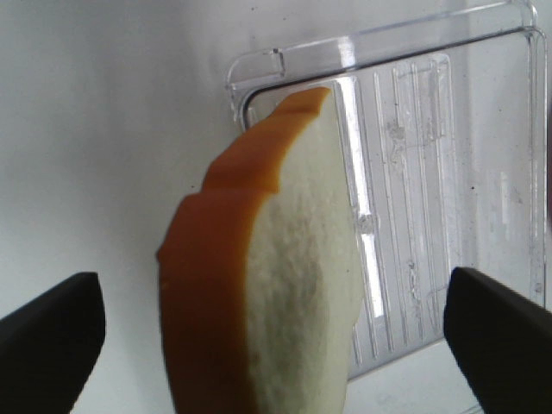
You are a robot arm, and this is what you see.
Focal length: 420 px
**In gripper coordinates, how is the bread slice offset from the fingertips? Report lengths in mm.**
3 left, 25 up and 25 back

